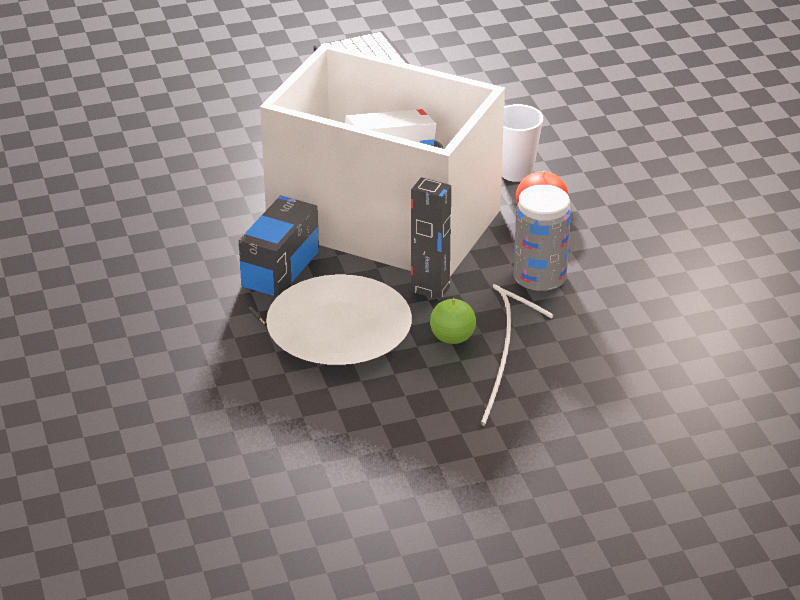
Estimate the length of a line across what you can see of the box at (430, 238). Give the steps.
Actual size ≈ 5.6 cm
Edges: (411, 238), (450, 238)
Apparent size = 450 − 411 = 39 px
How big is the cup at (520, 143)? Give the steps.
Actual size ≈ 11.9 cm
Edges: (519, 181), (523, 105)
Apparent size = √((523 − 519)² + (181 − 105)²) = 76 px
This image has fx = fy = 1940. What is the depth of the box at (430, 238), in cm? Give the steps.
Distance = focal length × actual size / apparent size = 1940 × 5.6 / 39 = 278.6 cm
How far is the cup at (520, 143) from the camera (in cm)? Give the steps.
Distance = focal length × actual size / apparent size = 1940 × 11.9 / 76 = 303.8 cm
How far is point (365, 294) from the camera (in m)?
2.808
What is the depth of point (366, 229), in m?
2.862
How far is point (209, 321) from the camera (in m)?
2.776
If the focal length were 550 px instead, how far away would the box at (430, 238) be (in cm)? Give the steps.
Distance = focal length × actual size / apparent size = 550 × 5.6 / 39 = 79.0 cm
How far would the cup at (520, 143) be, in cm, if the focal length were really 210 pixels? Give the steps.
Distance = focal length × actual size / apparent size = 210 × 11.9 / 76 = 32.9 cm
